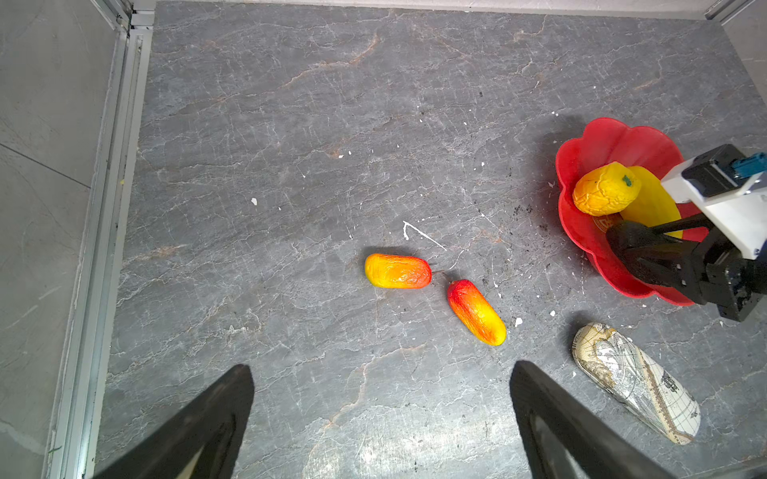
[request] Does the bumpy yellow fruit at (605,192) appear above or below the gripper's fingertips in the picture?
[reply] The bumpy yellow fruit at (605,192) appears above the gripper's fingertips in the picture.
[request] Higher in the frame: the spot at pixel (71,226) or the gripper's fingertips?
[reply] In the frame, the spot at pixel (71,226) appears higher than the gripper's fingertips.
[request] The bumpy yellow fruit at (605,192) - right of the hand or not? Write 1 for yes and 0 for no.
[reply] 1
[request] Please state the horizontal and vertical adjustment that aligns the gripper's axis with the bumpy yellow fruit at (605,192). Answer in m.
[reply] Shift 0.292m right and 0.029m down.
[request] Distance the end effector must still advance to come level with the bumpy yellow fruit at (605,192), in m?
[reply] The bumpy yellow fruit at (605,192) is 0.266m ahead.
